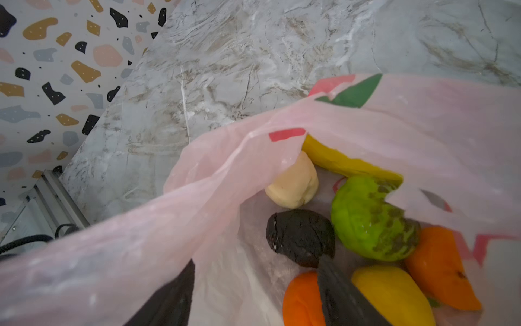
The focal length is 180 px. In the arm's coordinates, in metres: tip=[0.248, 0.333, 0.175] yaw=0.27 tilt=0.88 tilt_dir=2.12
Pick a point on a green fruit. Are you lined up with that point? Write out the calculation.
Green fruit: at (373, 230)
Where the gripper would land if lowered vertically: (290, 252)
Error right in the picture: about 0.077 m
Error up in the picture: about 0.019 m
Picture right, in the arm's axes = (cos(yaw), sin(yaw)) = (cos(0.27), sin(0.27)) = (0.964, 0.267)
Picture up, in the arm's axes = (-sin(yaw), cos(yaw)) = (-0.267, 0.964)
Move = error right * picture right + error up * picture up = 0.077 * (0.964, 0.267) + 0.019 * (-0.267, 0.964) = (0.069, 0.039) m
Goal = tip + move = (0.248, 0.333) + (0.069, 0.039) = (0.317, 0.372) m
Length of the move = sqrt(0.069^2 + 0.039^2) = 0.079 m
Lined up (within 0.02 m)? 0.079 >= 0.02, so no
